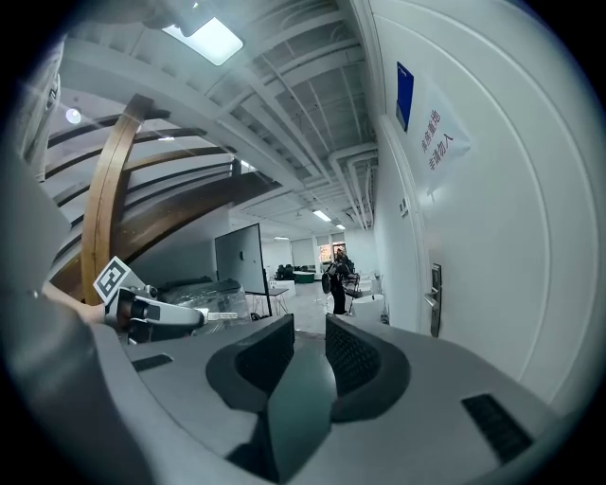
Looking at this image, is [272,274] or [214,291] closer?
[214,291]

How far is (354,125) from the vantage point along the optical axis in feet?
4.205

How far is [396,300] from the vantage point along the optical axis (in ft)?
5.213

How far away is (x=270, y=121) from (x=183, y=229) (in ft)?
6.420

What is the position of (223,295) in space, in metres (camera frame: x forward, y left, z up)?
(0.978, 0.637, -0.392)

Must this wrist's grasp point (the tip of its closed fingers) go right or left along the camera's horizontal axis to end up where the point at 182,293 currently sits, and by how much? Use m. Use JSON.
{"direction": "left", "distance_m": 0.896}

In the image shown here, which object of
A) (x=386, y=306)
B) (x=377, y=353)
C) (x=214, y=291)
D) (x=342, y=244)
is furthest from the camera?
(x=342, y=244)

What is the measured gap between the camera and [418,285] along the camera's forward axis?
2.097ft

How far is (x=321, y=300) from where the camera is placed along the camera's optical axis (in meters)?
4.382

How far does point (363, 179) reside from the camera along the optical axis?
6.702 feet

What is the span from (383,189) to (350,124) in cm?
83.3

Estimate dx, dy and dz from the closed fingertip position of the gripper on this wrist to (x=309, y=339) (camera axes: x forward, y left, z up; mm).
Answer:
(1807, -40, -1376)

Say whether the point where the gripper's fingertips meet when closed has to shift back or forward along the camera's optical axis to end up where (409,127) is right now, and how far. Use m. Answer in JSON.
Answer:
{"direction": "forward", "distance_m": 0.307}

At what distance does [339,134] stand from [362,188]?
1.089 meters

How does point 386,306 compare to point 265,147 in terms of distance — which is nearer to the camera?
point 265,147

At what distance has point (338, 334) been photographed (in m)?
0.084

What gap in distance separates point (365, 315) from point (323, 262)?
8.668 ft

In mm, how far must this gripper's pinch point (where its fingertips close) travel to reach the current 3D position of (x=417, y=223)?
767

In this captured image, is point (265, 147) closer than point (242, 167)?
Yes

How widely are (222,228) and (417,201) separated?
291.7 cm

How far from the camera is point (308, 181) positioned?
6.896ft

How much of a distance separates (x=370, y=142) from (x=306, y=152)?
670mm

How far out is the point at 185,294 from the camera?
0.808 meters

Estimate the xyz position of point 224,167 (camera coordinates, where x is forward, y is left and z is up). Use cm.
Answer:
(272.1, 183.1, 171.9)

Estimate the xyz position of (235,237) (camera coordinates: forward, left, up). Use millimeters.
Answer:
(1964, 1046, 100)

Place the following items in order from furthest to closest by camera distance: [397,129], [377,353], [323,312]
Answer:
[323,312]
[397,129]
[377,353]

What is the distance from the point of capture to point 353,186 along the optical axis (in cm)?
208.3
